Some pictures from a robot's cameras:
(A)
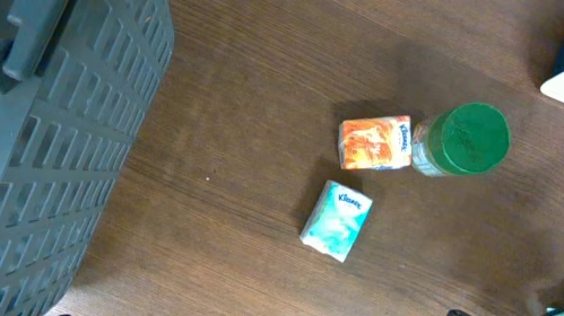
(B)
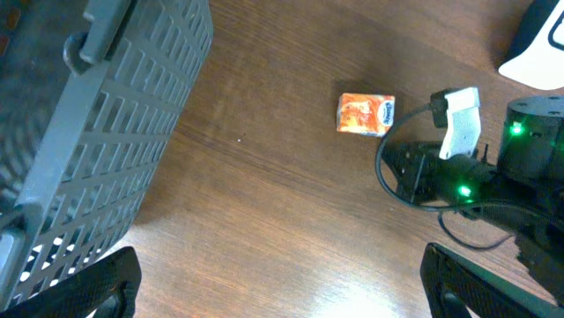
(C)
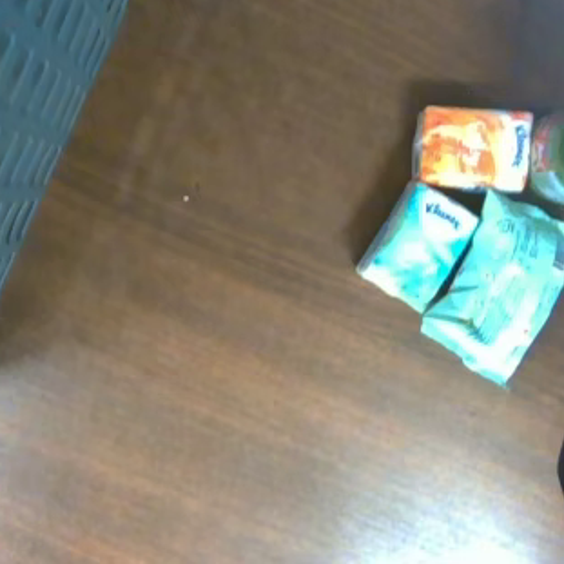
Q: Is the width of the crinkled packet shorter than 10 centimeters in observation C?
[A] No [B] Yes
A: [B]
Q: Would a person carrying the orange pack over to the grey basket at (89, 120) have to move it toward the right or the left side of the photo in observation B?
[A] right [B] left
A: [B]
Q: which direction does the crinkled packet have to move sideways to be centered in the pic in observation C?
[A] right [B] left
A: [B]
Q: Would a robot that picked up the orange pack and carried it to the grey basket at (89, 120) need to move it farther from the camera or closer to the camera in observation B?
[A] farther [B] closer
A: [B]
